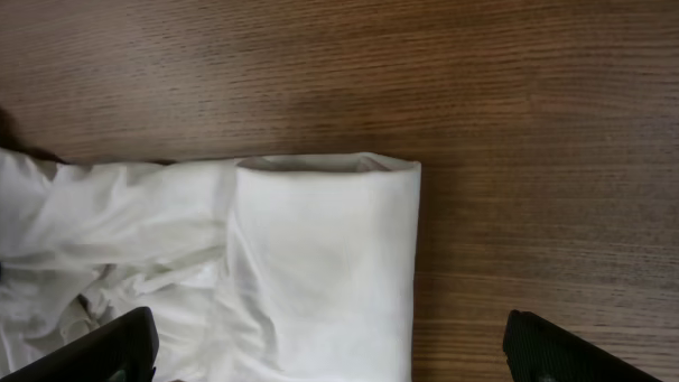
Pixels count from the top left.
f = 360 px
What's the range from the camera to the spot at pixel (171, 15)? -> 21.2 cm
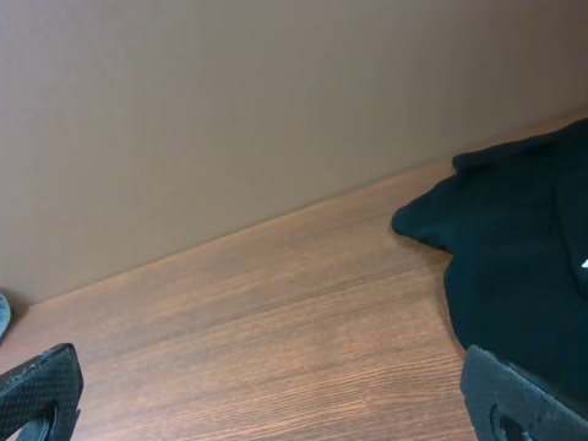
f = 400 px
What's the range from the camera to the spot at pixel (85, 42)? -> 50.4 cm
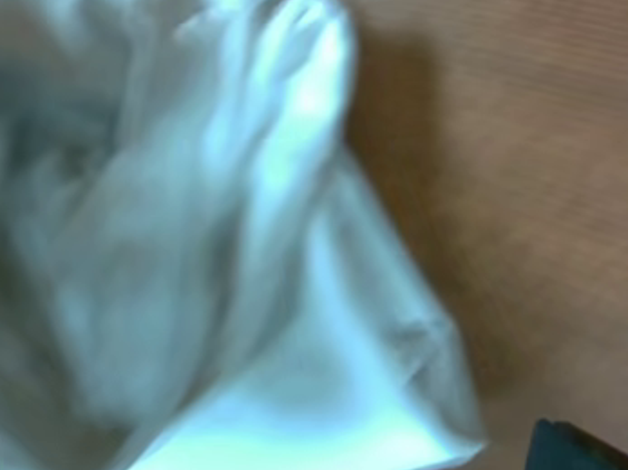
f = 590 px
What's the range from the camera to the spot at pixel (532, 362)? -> 18.9 cm
